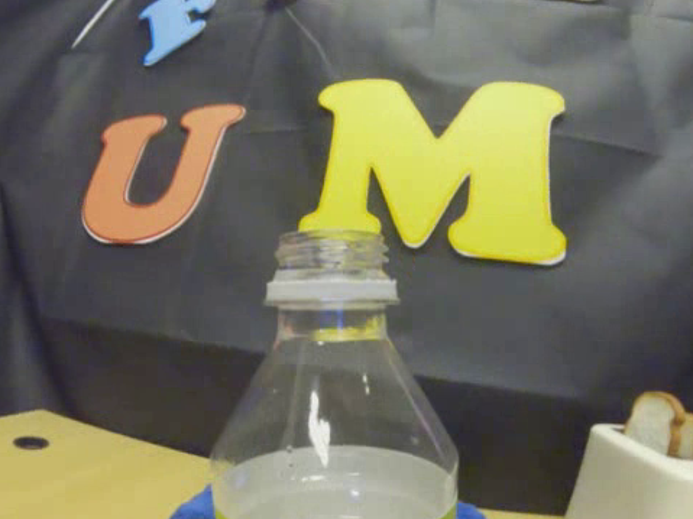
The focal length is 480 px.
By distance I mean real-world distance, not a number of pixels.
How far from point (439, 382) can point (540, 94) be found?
507mm

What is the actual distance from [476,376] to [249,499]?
506 millimetres

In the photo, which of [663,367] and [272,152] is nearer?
[663,367]

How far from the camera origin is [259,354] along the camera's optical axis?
631mm

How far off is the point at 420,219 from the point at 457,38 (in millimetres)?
399

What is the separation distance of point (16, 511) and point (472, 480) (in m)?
0.56

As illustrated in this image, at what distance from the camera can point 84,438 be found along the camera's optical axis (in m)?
0.61

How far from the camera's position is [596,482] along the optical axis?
0.37 metres

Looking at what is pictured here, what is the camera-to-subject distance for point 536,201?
0.58 m

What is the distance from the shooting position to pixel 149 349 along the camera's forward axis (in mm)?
691

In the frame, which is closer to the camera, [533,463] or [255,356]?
[533,463]

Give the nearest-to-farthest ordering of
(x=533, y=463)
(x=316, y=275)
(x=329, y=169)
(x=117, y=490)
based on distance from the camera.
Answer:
(x=316, y=275)
(x=117, y=490)
(x=533, y=463)
(x=329, y=169)

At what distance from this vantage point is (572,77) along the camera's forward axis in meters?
0.62

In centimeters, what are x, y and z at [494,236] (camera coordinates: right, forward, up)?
(19.1, 58.8, 4.0)

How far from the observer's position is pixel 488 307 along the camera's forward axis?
0.56m

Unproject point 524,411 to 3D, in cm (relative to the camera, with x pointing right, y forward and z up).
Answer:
(22.3, 51.4, -20.3)

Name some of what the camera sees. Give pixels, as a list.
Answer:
- clear green-labelled water bottle (334, 512)

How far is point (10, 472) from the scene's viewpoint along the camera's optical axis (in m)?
0.42
